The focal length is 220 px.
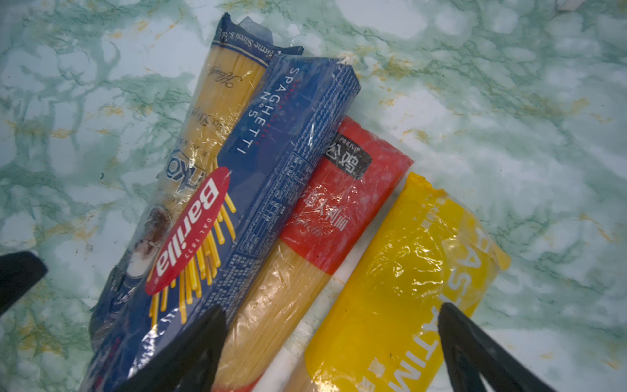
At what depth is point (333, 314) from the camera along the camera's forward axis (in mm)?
155

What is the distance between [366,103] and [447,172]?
0.086m

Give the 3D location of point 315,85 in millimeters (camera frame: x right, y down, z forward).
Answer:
(-11, -64, 144)

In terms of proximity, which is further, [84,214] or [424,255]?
[84,214]

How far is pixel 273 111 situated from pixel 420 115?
12.0 centimetres

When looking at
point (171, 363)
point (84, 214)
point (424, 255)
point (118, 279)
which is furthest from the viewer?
point (84, 214)

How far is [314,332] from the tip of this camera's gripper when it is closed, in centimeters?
10.5

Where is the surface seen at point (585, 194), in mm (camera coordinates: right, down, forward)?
(186, 3, 160)

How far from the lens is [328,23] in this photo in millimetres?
205

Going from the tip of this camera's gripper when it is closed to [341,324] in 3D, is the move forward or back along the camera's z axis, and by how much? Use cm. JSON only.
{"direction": "forward", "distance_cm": 5.4}

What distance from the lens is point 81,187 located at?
230 millimetres

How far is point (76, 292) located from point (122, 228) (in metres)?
0.075

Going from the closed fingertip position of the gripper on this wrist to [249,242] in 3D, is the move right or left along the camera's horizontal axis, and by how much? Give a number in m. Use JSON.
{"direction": "left", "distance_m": 0.047}

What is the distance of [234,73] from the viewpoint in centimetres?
17.6

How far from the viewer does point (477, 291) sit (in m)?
0.146

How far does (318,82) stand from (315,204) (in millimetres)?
77

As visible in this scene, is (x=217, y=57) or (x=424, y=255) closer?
(x=424, y=255)

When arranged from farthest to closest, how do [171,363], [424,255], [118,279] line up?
[118,279]
[424,255]
[171,363]

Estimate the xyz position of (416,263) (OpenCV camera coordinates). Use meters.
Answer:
(0.056, 0.045, 0.145)

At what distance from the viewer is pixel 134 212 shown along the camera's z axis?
21.7cm

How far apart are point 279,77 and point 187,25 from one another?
0.529 feet

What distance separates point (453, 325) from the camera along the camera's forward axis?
80mm

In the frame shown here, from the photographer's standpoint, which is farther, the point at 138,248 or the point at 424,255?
the point at 138,248

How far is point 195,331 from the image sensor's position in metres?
0.077

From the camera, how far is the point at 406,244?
14.7 centimetres

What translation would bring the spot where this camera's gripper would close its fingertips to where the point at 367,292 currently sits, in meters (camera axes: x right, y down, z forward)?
(0.025, 0.014, 0.053)

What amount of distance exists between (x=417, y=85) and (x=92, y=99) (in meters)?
0.338
